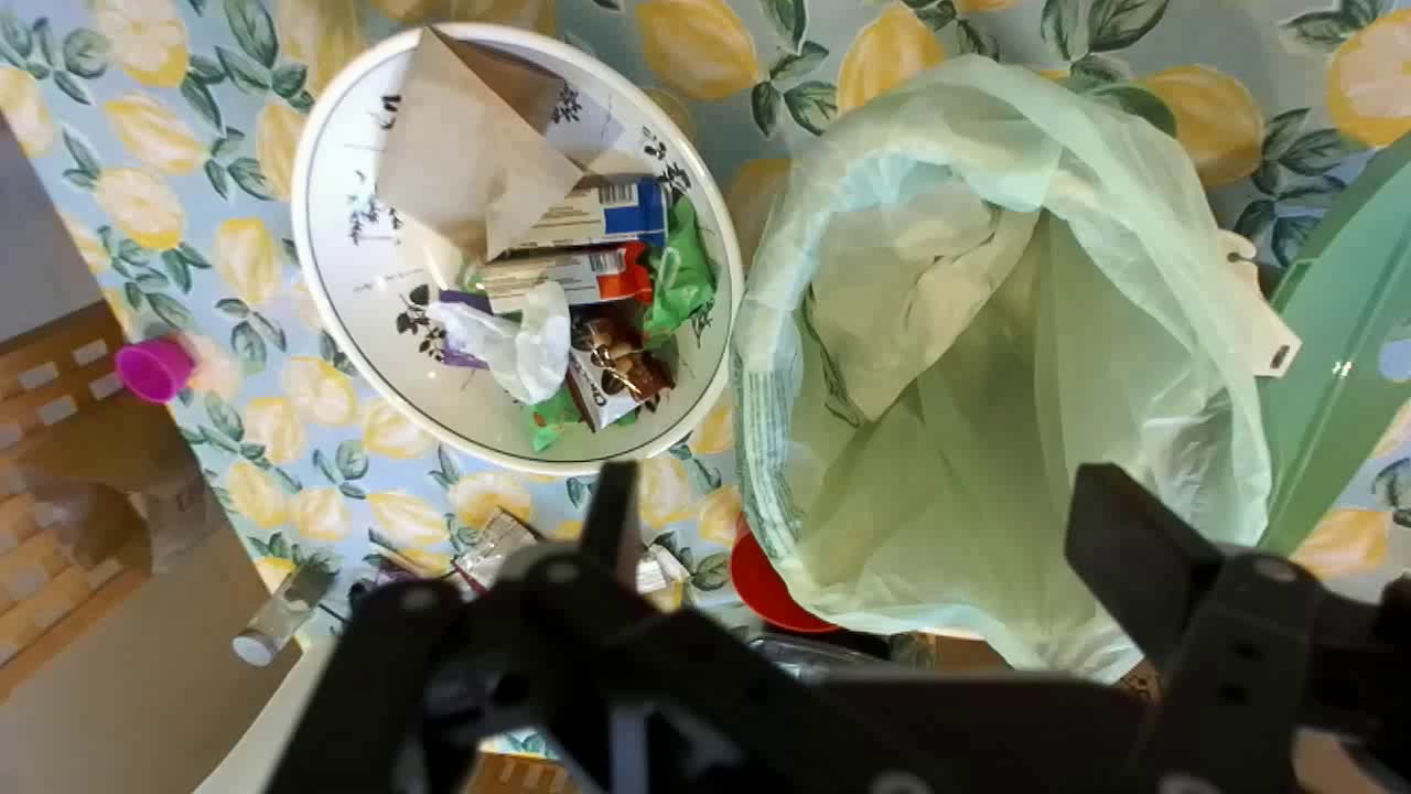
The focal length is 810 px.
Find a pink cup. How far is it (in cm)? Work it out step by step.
Location: (153, 369)
Endpoints: (129, 389), (183, 342)
Apparent span = √((183 − 129)² + (389 − 342)²) = 72 px
True span ≈ 6.5 cm
Distance = focal length × true span / apparent span = 810 × 6.5 / 72 = 73.1 cm
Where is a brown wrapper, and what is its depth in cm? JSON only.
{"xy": [617, 369], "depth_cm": 59.9}
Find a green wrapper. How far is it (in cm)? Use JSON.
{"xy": [680, 275], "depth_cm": 55.1}
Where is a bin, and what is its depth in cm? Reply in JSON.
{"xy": [766, 440], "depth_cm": 41.1}
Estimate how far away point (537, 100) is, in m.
0.522
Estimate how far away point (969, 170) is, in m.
0.308
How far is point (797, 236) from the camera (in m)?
0.351
